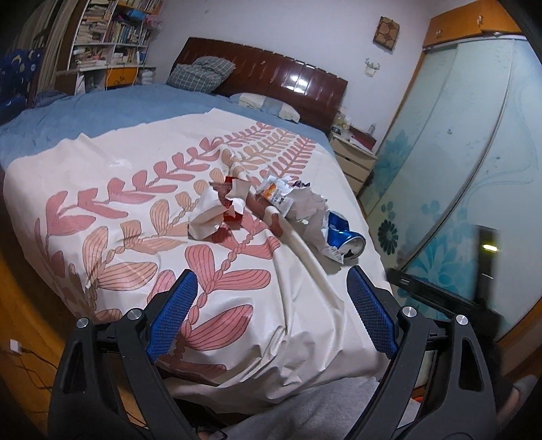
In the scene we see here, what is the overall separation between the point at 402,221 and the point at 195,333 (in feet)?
4.74

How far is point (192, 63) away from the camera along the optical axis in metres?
1.61

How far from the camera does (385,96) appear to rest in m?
1.72

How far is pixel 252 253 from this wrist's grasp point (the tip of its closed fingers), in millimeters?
131

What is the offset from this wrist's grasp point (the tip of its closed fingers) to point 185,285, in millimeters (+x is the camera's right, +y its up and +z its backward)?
(-46, -2, 28)

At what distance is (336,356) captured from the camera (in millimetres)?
175

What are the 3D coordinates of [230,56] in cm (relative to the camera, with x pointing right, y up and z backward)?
(-41.5, 166.5, -165.7)

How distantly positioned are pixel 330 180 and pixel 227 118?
655mm

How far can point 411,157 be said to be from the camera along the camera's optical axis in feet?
4.37

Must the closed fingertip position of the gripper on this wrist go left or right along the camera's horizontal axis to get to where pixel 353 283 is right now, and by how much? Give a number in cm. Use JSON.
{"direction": "right", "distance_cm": 4.8}

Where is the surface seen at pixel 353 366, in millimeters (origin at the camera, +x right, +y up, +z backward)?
(95, -169, -181)

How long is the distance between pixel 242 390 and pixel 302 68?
89.93 inches

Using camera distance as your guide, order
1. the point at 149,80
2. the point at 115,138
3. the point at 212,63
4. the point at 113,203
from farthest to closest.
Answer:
the point at 149,80, the point at 212,63, the point at 115,138, the point at 113,203

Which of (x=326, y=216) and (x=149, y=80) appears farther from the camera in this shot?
(x=149, y=80)

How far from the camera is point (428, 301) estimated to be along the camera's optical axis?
0.15 m

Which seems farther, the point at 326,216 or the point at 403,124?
the point at 403,124

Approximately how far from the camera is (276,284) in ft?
0.73

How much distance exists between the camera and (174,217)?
0.30 m

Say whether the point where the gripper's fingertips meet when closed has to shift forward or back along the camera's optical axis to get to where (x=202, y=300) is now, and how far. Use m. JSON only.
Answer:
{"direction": "forward", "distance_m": 0.042}

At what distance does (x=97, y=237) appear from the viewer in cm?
18.3

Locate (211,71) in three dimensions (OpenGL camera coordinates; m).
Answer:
(-0.552, 1.359, -1.537)

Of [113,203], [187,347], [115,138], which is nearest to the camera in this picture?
[187,347]

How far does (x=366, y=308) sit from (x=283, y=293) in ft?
0.42

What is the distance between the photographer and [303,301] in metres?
0.22

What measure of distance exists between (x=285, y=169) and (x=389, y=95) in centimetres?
197.2

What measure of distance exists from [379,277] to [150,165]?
1.764ft

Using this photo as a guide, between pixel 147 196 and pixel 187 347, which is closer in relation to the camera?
pixel 187 347
